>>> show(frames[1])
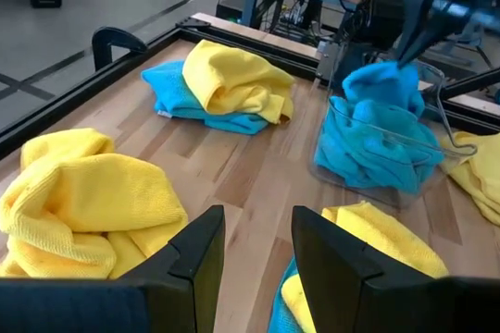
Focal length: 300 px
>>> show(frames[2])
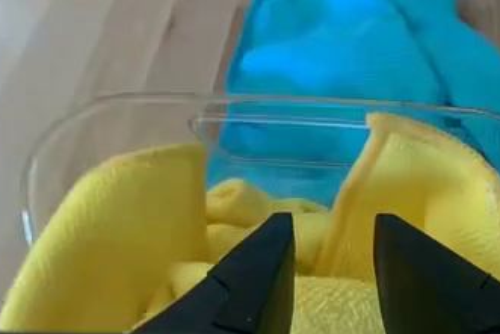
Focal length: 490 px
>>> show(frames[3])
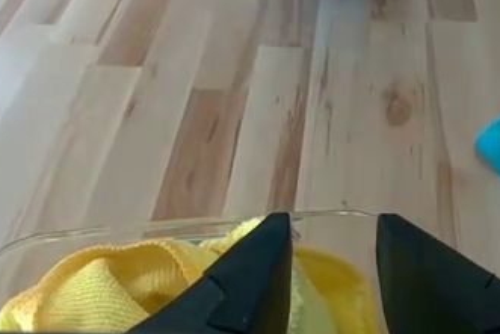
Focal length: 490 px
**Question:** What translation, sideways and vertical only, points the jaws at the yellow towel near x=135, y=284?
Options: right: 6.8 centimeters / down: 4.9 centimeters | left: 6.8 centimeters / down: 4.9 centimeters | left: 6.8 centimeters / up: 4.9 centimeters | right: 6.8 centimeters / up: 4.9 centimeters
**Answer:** left: 6.8 centimeters / down: 4.9 centimeters

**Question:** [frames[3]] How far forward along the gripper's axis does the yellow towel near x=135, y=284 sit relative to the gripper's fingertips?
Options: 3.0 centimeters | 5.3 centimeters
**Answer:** 5.3 centimeters

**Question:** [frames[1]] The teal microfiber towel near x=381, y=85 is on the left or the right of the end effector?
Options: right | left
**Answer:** right

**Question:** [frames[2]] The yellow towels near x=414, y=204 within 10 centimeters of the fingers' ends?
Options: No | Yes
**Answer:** Yes

